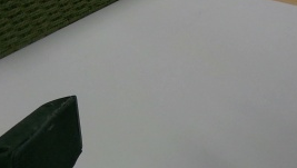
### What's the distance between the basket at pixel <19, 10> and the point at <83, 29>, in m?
About 0.096 metres, straight-line.

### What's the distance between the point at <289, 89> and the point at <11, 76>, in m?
About 0.359 metres, straight-line.

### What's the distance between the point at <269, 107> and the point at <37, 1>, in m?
About 0.372 metres, straight-line.

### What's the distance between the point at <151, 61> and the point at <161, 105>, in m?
About 0.081 metres, straight-line.

